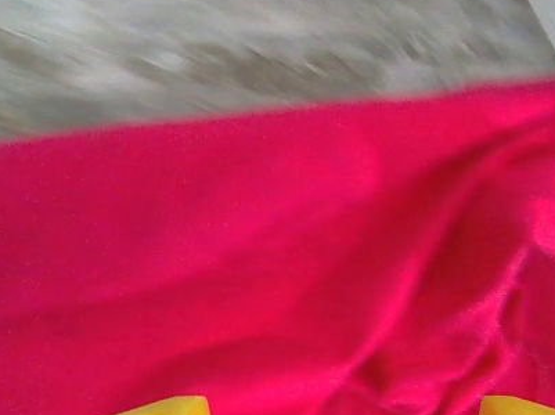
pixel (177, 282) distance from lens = 21 cm
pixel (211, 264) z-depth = 21 cm
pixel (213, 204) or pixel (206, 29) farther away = pixel (206, 29)
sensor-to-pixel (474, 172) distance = 18 cm
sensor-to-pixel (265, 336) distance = 20 cm
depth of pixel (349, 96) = 31 cm
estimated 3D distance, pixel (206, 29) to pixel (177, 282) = 15 cm
